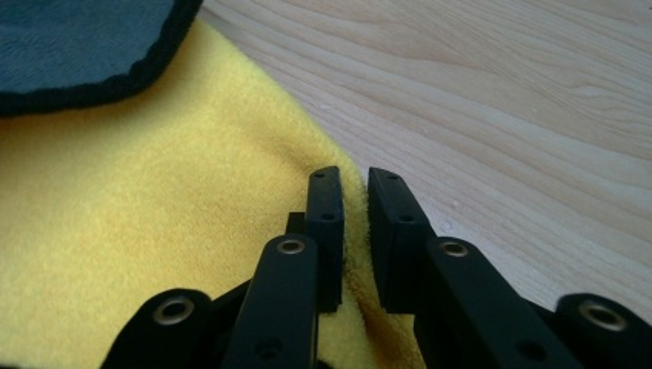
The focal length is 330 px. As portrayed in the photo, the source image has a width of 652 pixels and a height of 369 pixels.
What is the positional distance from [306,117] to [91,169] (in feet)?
0.223

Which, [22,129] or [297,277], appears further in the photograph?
[22,129]

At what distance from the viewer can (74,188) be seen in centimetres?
9.6

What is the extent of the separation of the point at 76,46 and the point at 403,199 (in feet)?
0.410

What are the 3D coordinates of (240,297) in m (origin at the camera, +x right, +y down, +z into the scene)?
(-0.017, 0.022, 0.066)

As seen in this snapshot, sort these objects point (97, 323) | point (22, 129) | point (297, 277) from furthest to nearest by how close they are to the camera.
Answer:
point (22, 129), point (97, 323), point (297, 277)

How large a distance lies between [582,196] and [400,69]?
93 mm

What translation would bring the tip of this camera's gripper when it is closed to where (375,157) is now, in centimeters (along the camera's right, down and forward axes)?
(1.1, -1.9, 2.1)

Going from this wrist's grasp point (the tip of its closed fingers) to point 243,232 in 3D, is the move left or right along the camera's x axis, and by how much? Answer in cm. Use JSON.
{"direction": "left", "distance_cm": 3.2}

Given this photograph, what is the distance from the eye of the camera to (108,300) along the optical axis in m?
0.084

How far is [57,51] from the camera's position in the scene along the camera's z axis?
0.378 feet

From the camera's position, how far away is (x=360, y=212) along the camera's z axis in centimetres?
10.0

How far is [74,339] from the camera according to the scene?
0.260 ft

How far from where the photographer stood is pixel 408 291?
78 millimetres

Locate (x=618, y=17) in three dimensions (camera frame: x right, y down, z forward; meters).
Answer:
(0.169, -0.097, 0.191)

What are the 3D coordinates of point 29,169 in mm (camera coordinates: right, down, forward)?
(-87, -5, 97)

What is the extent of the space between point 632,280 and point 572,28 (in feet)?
0.457

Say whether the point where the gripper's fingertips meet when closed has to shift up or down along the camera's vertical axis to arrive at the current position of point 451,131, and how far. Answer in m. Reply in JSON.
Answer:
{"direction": "up", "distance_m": 0.031}

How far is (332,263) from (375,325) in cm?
2.4

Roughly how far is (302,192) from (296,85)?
6.4 centimetres

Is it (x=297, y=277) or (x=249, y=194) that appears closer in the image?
(x=297, y=277)

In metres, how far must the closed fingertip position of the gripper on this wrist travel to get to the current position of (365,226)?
0.015

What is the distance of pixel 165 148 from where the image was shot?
0.344ft

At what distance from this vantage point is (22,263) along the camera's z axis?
0.086 meters

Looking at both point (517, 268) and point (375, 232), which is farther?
point (517, 268)

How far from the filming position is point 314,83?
0.482 ft

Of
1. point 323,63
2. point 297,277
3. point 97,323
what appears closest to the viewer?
point 297,277
